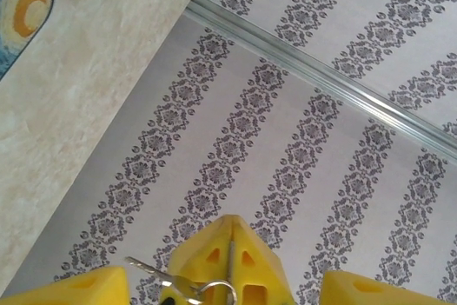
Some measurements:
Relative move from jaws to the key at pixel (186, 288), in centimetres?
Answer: Left 1.4 centimeters; down 2.4 centimeters; forward 2.1 centimeters
